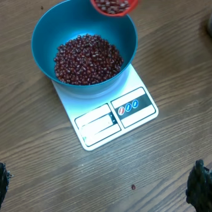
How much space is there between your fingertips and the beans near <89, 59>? 272 mm
